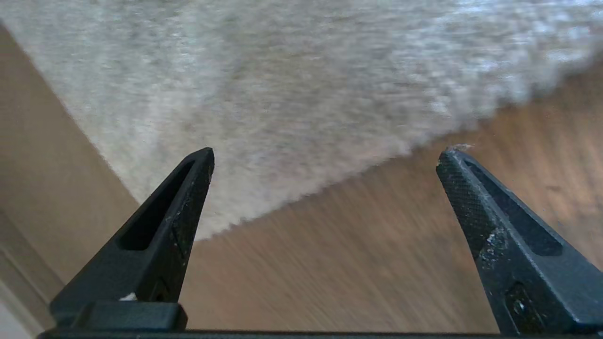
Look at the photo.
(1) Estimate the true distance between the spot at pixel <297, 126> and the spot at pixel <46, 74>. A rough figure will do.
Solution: 25 centimeters
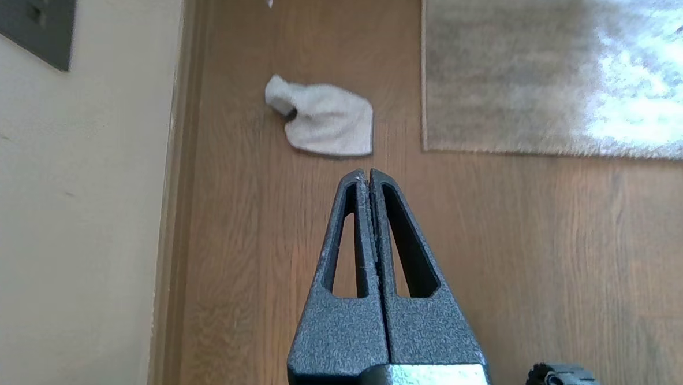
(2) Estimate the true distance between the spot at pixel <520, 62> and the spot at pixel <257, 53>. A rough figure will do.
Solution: 48 centimeters
